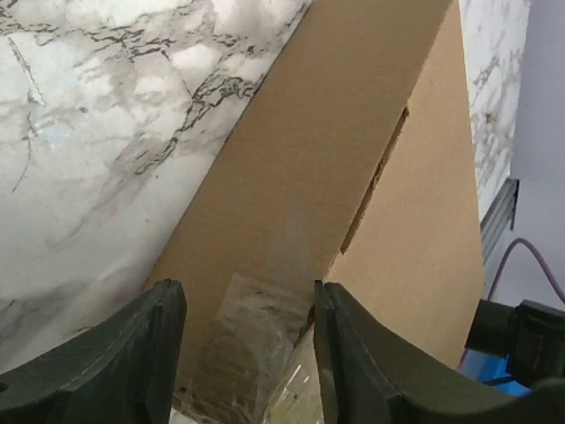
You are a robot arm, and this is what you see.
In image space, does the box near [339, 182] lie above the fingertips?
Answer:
Yes.
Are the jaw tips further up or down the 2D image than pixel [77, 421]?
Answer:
Up.
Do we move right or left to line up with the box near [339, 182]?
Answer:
Right.
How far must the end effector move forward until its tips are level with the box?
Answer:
~4.0 cm.
